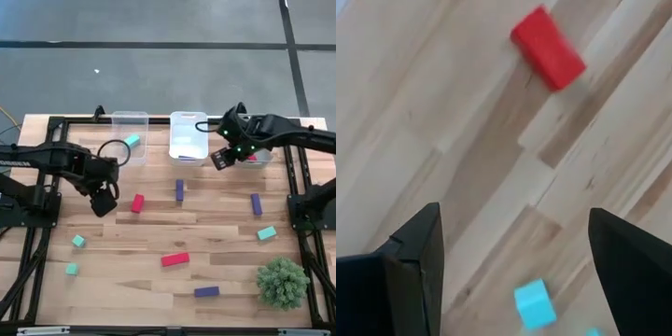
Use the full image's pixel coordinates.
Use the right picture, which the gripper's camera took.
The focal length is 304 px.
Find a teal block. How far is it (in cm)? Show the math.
Position in the image: (532, 303)
Edge pixels: (518, 311), (551, 298)
Apparent size = √((551 - 518)² + (311 - 298)²) = 35 px
Real size ≈ 3.3 cm
Depth = focal length × real size / apparent size = 304 × 3.3 / 35 = 28.7 cm
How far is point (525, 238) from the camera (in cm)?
29.6
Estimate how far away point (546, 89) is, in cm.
26.9
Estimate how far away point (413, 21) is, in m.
0.25
